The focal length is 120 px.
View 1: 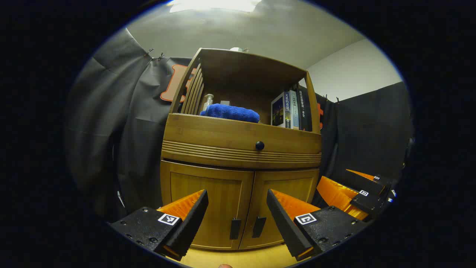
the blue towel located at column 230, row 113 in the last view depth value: 356 mm
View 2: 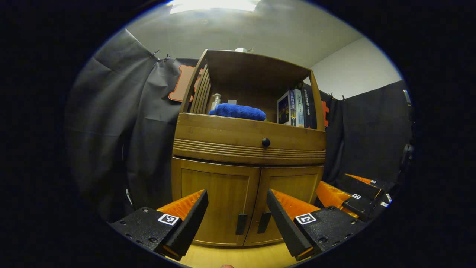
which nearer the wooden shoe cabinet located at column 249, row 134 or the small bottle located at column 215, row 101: the wooden shoe cabinet
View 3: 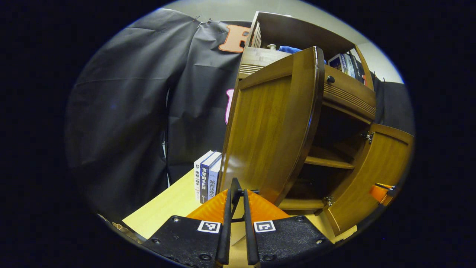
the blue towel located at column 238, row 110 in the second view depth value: 377 mm
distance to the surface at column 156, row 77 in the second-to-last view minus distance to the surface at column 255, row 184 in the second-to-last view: 285 mm
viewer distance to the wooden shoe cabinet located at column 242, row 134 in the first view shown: 318 mm
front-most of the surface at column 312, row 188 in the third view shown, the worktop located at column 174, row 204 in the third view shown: the worktop located at column 174, row 204 in the third view shown
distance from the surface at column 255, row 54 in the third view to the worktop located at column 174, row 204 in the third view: 717 mm
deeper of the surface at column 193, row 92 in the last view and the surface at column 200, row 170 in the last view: the surface at column 193, row 92 in the last view
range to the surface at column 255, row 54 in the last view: 278 mm
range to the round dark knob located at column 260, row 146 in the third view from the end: 308 mm
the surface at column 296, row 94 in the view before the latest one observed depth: 503 mm
